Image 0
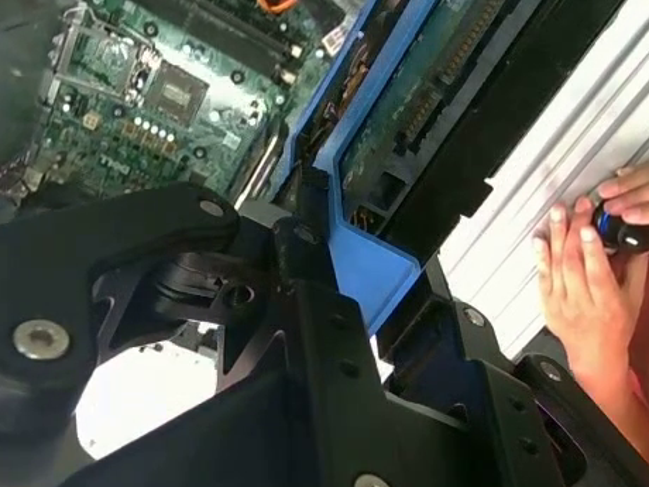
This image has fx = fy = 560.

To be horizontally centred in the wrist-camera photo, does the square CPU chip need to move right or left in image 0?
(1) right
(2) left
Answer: 1
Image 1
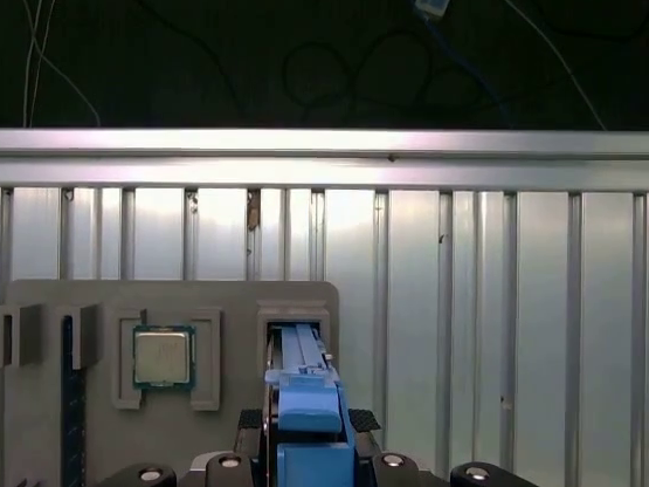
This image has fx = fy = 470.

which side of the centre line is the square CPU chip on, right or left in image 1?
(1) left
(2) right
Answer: 1
